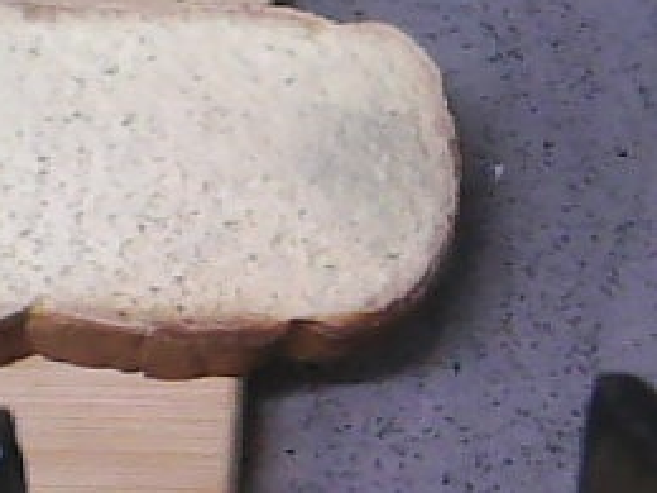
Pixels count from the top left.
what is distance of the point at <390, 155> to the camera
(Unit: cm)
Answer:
30.8 cm
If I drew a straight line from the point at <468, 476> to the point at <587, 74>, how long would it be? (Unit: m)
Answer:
0.135 m
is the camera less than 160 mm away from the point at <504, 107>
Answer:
Nope
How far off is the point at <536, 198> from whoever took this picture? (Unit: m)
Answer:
0.341 m
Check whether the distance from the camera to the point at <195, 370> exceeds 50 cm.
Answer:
Nope
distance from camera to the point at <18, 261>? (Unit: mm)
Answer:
288 mm
